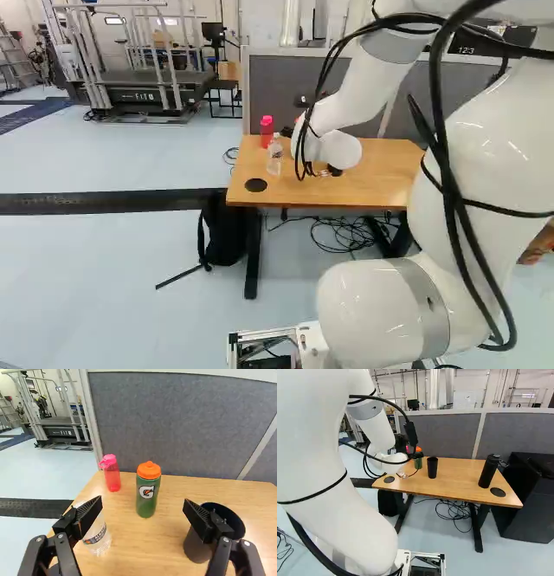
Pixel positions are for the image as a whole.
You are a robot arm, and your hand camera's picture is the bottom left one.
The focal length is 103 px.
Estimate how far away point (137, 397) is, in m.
0.43
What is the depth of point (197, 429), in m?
0.49
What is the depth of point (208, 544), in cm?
11.6
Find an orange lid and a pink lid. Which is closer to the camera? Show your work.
Orange lid: pixel (148, 471), depth ≈ 27.8 cm
Pink lid: pixel (110, 459), depth ≈ 40.3 cm
Compare the depths: 27.8 < 40.3
Answer: orange lid
